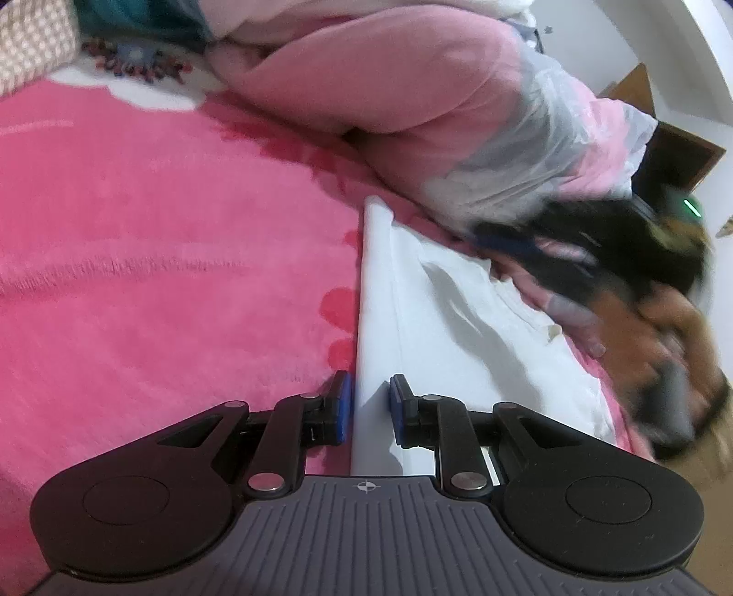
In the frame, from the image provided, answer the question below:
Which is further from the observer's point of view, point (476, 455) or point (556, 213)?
point (556, 213)

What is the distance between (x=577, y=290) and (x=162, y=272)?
265 millimetres

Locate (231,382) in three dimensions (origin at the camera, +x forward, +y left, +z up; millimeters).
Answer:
(109, 47, -29)

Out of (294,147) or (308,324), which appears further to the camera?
(294,147)

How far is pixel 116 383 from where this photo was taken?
7.8cm

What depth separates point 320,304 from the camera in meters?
0.172

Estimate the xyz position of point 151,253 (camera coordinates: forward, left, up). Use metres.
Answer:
(0.117, 0.087, 0.018)

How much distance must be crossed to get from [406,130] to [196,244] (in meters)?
0.236

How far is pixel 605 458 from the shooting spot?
0.183ft

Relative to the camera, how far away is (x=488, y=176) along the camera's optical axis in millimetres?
293

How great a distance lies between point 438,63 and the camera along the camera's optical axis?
0.207m

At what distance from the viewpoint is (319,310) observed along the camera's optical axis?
0.169m

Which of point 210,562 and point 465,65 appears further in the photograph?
point 465,65

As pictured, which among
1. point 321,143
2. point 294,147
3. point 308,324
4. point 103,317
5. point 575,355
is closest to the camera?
point 103,317

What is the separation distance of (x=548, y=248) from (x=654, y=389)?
129 millimetres

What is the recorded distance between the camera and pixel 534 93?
0.217 meters

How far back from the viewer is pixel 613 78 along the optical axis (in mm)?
1551

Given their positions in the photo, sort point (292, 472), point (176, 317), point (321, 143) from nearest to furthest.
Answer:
point (292, 472) → point (176, 317) → point (321, 143)

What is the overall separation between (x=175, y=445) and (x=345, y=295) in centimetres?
13.4

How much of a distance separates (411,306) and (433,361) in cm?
3.9

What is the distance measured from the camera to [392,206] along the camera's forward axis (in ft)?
1.075

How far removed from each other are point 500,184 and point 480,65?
0.123 meters

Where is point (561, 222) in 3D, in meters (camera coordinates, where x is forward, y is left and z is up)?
(0.201, -0.131, 0.052)
